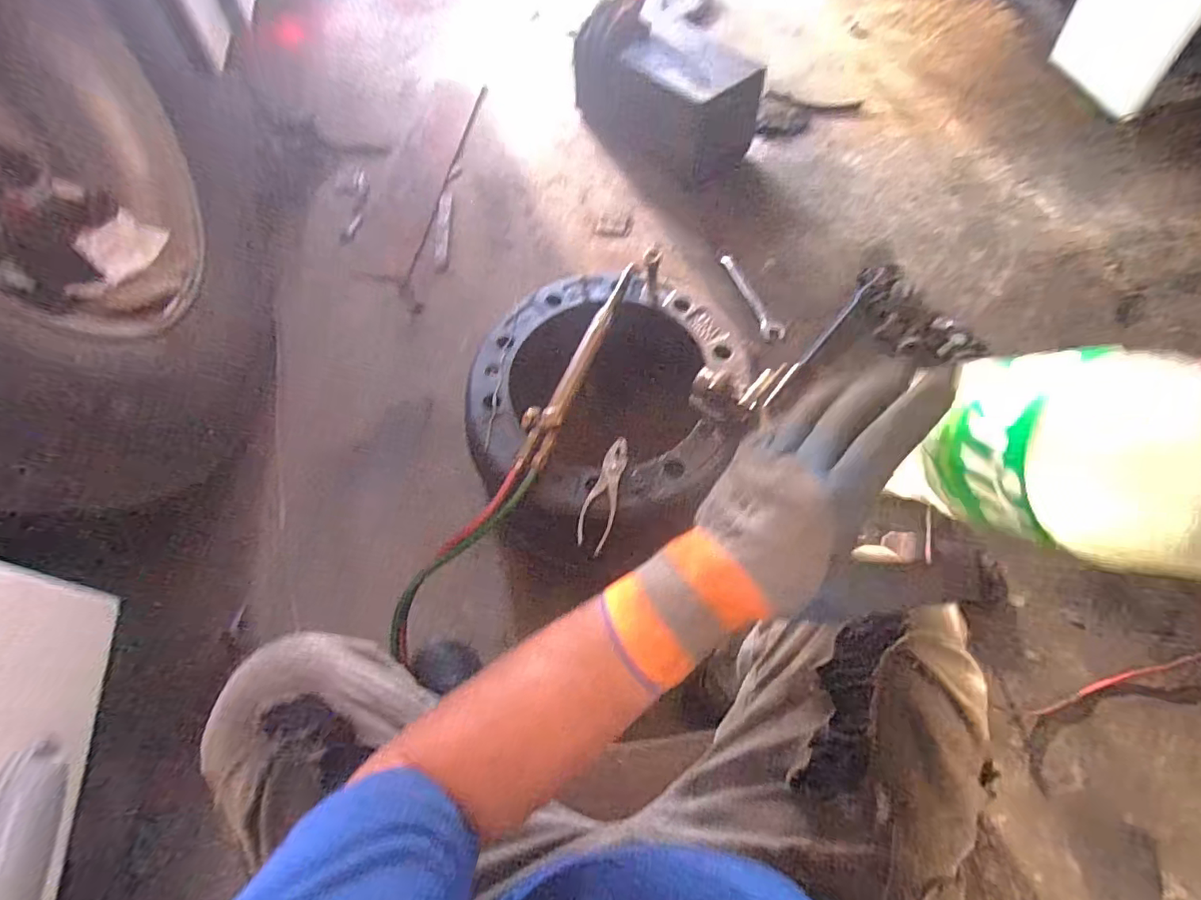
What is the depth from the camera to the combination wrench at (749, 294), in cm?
112.5
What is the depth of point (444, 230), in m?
1.26
